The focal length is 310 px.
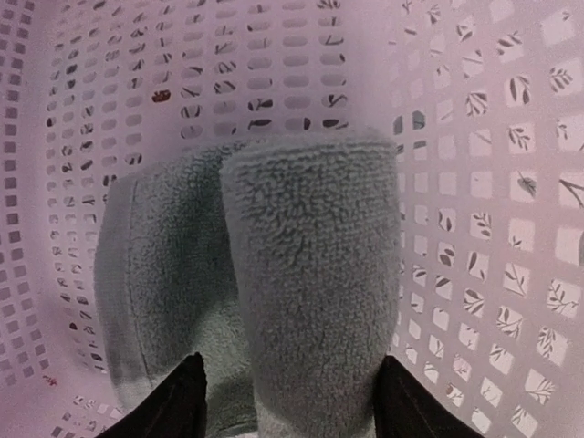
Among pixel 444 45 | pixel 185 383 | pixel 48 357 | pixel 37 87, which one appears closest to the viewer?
pixel 185 383

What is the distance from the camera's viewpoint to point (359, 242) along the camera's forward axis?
79mm

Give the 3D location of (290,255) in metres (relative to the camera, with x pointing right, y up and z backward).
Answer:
(0.000, -0.010, -0.077)

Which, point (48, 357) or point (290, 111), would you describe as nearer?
point (290, 111)

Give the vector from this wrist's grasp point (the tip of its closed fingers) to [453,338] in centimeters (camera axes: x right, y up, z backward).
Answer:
(8.3, -1.2, -4.2)

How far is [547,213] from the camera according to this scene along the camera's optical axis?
0.402 feet

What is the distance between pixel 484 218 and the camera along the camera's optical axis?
0.127 meters

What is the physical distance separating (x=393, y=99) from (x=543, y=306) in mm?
139

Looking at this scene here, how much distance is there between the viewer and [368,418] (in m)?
0.081

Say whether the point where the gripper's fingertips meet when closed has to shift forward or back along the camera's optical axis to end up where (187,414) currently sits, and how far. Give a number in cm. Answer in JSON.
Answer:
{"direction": "back", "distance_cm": 1.9}

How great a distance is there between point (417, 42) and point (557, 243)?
0.127 m

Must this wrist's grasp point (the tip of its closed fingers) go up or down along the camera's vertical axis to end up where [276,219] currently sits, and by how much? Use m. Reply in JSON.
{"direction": "up", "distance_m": 0.051}

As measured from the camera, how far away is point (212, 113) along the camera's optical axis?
0.135 metres

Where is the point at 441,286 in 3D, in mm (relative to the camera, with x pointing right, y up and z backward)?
(72, -34, -133)

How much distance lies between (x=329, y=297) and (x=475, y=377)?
13.0 centimetres

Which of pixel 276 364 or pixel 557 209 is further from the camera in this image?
pixel 557 209

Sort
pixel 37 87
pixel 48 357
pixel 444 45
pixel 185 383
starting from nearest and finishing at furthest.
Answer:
pixel 185 383 < pixel 444 45 < pixel 37 87 < pixel 48 357

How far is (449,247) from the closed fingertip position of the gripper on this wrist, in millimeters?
90

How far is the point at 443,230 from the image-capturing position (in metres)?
0.130

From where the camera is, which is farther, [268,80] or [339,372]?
[268,80]

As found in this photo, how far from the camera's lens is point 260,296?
7.9cm

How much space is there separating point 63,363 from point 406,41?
11.57 inches

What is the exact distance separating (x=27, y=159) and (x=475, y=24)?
266mm

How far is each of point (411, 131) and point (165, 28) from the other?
131mm

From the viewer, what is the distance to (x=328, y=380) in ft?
0.257

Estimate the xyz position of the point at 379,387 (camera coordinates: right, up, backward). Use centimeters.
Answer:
(2.8, -5.3, -8.3)

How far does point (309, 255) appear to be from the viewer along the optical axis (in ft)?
0.253
